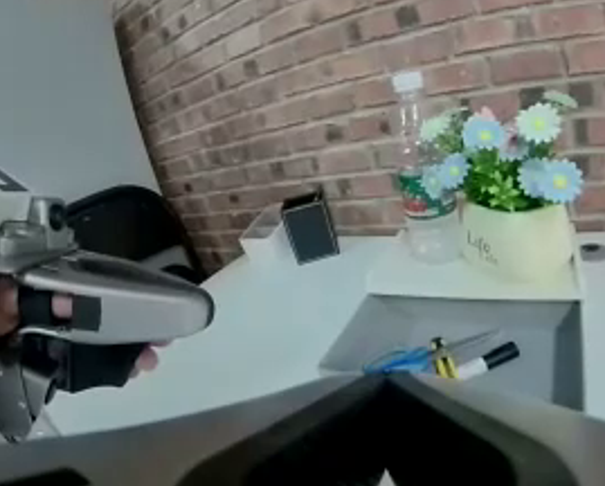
Input: Give me the depth of the box at (554, 356). Round it. Say it as you would aloud.
Output: Twenty-seven centimetres
Input: I'd like the distance from the camera to the spot at pixel (554, 293). Round it. Say it as you would aloud.
Output: Twenty-seven centimetres
Input: Could you work out the distance between the spot at pixel (160, 178) and the box at (554, 356)? Round it. Say it as you would aloud.
Output: One hundred fourteen centimetres
Input: How far into the scene is the spot at pixel (183, 361), counting from the camera? Round it. Say it as you would aloud.
Output: Fifty-two centimetres
Input: What distance is the spot at pixel (192, 262) from the camera at? Round it. Say it as you would aloud.
Output: One hundred three centimetres
Input: Please report the distance between the lens and the spot at pixel (520, 309). Round it. Say it as you would aloud.
Output: Thirty-one centimetres
Input: How much distance separates the camera from the spot at pixel (160, 178)? Round it. Say it as you would aloud.
Output: One hundred ten centimetres
